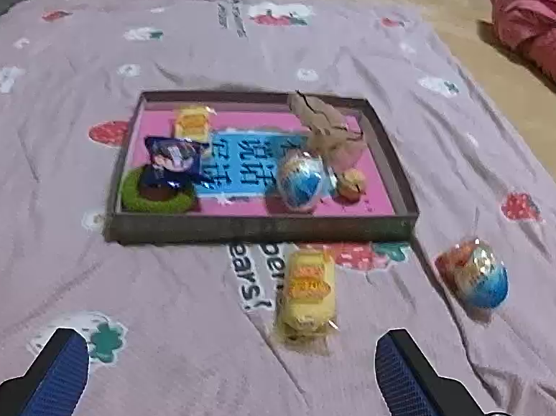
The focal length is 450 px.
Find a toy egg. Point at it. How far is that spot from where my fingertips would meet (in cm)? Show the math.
Where the fingertips would meet: pixel (235, 331), depth ≈ 13.1 cm
Toy egg: pixel (300, 179), depth ≈ 42.1 cm
Ahead = object depth - fingertip depth = 42.1 - 13.1 = 29.0 cm
Right of the fingertips ≈ 6.2 cm
Down from the fingertips ≈ -6.9 cm
Total distance = √(ahead² + right² + down²) = √(29.0² + 6.2² + (-6.9)²) = 30.4 cm
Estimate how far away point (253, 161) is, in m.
0.510
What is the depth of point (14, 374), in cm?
29.3
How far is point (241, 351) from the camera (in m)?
0.332
